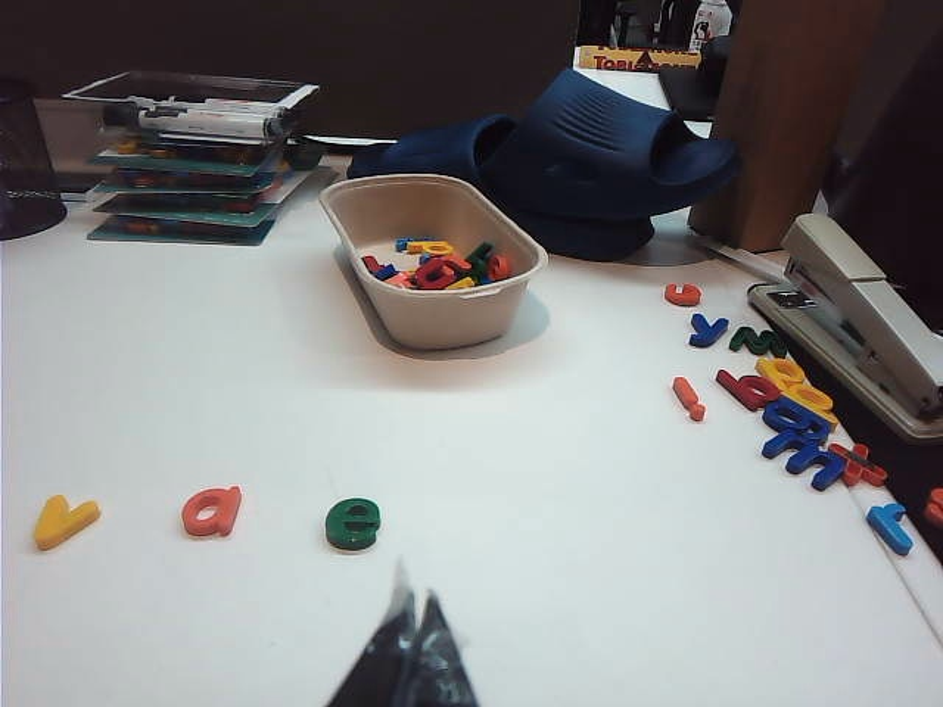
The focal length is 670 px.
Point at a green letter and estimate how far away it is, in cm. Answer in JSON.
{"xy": [355, 523], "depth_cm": 27.8}
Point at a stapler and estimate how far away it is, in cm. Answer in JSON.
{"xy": [864, 315], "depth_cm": 37.2}
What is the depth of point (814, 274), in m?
0.409
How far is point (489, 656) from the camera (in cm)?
23.7
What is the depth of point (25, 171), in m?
0.496
